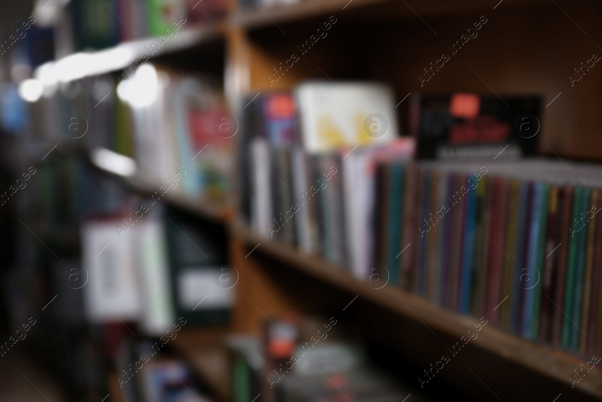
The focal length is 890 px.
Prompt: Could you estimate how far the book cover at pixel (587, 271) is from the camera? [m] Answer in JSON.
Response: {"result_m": 1.14}

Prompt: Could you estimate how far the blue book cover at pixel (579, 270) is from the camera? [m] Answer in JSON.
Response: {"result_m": 1.14}

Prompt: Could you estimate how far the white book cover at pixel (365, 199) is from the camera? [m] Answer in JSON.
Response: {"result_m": 1.41}

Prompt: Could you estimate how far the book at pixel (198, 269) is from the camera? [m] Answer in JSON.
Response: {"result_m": 2.19}

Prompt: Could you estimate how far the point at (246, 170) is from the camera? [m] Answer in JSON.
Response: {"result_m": 1.74}

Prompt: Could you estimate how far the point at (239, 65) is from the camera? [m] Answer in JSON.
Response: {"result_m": 1.75}

